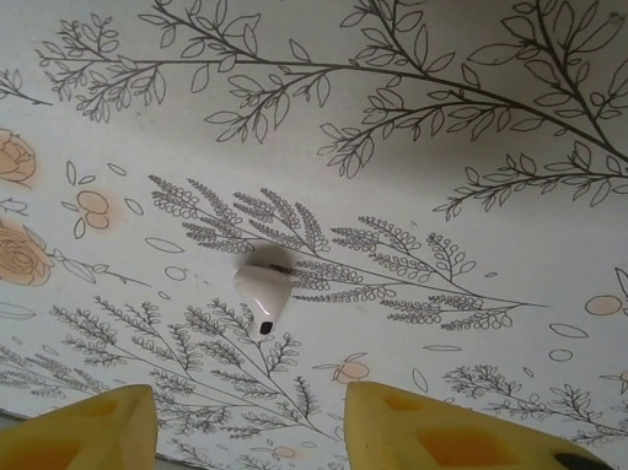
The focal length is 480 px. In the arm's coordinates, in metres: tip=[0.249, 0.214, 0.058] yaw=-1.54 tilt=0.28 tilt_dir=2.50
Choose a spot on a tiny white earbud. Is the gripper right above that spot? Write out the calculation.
Tiny white earbud: at (263, 288)
Spot straight below the gripper: (278, 245)
Offset right in the picture ≈ -0.003 m
Offset up in the picture ≈ -0.006 m
Picture right, in the arm's axes = (cos(yaw), sin(yaw)) = (cos(-1.54), sin(-1.54)) = (0.031, -1.000)
Picture up, in the arm's axes = (-sin(yaw), cos(yaw)) = (1.000, 0.031)
Move = offset right × picture right + offset up × picture up = -0.003 × (0.031, -1.000) + (-0.006) × (1.000, 0.031) = (-0.006, 0.003) m
Target = tip + move = (0.249, 0.214) + (-0.006, 0.003) = (0.243, 0.217) m
Distance to move = √((-0.006)² + 0.003²) = 0.007 m
Lined up (within 0.02 m)? 0.007 < 0.02, so yes
